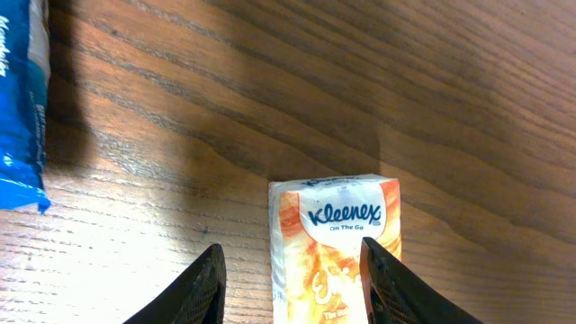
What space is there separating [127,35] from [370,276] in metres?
0.120

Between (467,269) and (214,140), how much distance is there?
162 millimetres

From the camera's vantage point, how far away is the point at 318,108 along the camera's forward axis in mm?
136

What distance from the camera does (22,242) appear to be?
106 millimetres

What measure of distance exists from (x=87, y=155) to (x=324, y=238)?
0.096 m

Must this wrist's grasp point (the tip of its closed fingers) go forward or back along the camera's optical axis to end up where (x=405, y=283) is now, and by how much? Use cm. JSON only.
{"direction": "back", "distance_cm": 3.0}

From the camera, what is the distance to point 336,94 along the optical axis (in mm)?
138

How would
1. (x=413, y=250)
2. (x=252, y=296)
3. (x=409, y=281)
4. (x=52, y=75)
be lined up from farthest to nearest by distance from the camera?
(x=413, y=250), (x=252, y=296), (x=52, y=75), (x=409, y=281)

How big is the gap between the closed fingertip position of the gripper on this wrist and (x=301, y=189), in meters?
0.031

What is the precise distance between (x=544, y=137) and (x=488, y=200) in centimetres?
5.8

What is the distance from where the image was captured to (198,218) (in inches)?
4.88

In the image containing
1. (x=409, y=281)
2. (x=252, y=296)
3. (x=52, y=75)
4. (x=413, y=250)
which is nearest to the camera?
(x=409, y=281)

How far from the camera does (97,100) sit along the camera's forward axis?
110mm

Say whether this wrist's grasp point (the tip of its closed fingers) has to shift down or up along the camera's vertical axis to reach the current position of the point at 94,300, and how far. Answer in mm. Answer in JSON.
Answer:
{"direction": "down", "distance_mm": 21}

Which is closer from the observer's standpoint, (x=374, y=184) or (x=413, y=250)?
(x=374, y=184)

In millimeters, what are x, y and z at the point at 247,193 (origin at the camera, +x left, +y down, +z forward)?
(17, 15, 129)

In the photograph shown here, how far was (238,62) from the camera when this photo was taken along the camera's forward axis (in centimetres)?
12.4

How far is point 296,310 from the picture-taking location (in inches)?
4.44

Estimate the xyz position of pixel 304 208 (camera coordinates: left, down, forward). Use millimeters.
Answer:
(-7, 18, 111)

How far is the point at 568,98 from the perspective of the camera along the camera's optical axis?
0.604 feet

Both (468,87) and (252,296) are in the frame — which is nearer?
(252,296)

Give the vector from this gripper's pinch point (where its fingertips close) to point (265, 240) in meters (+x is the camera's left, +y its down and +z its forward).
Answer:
(0.009, 0.002, 0.039)

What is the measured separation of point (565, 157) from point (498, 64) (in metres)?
0.083

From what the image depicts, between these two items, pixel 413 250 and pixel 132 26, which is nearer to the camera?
pixel 132 26

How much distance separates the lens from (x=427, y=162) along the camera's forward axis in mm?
156

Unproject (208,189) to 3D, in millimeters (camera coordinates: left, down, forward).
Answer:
(33, 12, 124)

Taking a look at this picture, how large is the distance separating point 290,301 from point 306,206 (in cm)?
3.7
